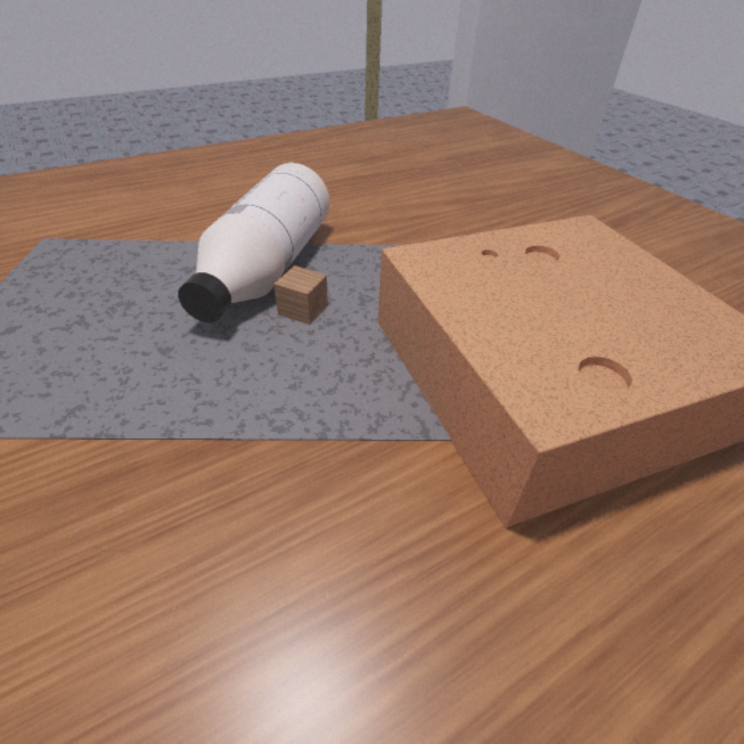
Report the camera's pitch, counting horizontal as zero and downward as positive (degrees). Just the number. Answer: 43
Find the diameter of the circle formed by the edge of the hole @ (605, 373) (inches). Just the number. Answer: 1
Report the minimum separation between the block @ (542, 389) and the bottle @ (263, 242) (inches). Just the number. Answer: 3
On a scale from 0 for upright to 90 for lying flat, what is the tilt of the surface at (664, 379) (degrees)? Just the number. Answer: 90
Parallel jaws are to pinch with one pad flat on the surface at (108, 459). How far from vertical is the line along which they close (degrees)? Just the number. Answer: 0
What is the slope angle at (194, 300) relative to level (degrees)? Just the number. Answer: 90
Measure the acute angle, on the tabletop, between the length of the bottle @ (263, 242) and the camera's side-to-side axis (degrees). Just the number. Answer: 75
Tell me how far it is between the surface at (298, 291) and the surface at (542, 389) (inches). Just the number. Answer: 7
